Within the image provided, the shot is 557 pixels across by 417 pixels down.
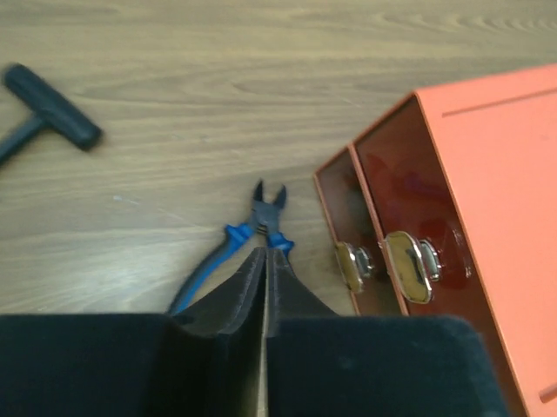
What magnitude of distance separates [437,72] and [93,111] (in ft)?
1.06

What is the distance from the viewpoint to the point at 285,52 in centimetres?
31.0

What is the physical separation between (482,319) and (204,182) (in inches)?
8.19

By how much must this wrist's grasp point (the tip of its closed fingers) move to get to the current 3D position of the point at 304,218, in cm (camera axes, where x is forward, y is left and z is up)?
(13.9, -2.6, 1.4)

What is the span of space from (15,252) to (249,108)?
0.20m

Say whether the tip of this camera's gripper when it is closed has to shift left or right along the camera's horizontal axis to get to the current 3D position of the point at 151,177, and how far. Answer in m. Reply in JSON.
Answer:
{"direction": "left", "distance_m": 0.094}

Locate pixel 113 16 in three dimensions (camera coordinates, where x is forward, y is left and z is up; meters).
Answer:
(0.277, 0.138, 0.162)

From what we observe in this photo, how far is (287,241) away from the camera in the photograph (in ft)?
0.88

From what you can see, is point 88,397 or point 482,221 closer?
point 88,397

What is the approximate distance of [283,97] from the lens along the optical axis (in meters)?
0.30

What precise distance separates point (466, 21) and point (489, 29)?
0.101 feet

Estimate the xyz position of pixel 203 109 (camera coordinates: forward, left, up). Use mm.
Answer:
(283, 64, 86)

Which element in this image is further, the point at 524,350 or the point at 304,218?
the point at 304,218

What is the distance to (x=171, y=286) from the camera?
0.26 metres

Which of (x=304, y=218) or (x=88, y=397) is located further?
(x=304, y=218)

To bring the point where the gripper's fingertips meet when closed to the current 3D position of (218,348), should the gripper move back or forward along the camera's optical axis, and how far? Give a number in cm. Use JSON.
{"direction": "back", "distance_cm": 10.4}

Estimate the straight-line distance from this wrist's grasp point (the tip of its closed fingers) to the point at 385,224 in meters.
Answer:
0.09

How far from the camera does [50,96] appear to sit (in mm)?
236

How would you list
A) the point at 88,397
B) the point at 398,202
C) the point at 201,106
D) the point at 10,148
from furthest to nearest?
the point at 201,106, the point at 10,148, the point at 398,202, the point at 88,397

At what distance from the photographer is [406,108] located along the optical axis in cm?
16.5

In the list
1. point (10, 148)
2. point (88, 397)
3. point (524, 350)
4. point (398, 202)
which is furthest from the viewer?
point (10, 148)

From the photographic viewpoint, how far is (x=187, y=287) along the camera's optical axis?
0.809ft

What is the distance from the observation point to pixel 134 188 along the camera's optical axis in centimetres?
26.0

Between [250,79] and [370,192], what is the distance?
156mm

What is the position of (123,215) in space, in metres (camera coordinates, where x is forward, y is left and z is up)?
(0.255, 0.118, -0.002)

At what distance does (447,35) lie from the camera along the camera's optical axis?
1.177 feet

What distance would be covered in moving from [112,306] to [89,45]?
0.20m
